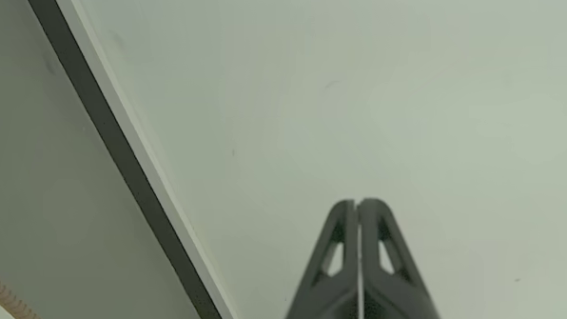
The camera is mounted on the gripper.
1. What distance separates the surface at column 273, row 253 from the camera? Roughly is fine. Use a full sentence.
By my estimate, the surface at column 273, row 253 is 32 in from the camera.
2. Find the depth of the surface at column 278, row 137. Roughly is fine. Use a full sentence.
From the viewpoint of this photo, the surface at column 278, row 137 is 28 in away.
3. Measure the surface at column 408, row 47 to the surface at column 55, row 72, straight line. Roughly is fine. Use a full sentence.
The distance from the surface at column 408, row 47 to the surface at column 55, row 72 is 20 in.
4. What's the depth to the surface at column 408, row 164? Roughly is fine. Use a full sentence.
The surface at column 408, row 164 sits 27 in from the camera.
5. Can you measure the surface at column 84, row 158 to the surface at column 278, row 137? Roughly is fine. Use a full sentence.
In the real scene, the surface at column 84, row 158 and the surface at column 278, row 137 are separated by 11 in, point to point.
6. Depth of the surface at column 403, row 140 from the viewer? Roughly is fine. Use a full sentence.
From the viewpoint of this photo, the surface at column 403, row 140 is 26 in away.
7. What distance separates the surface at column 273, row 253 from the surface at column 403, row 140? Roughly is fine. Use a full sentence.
Going straight from the surface at column 273, row 253 to the surface at column 403, row 140 covers 12 in.
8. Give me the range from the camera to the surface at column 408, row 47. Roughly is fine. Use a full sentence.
Along the camera's viewing axis, the surface at column 408, row 47 is 24 in out.
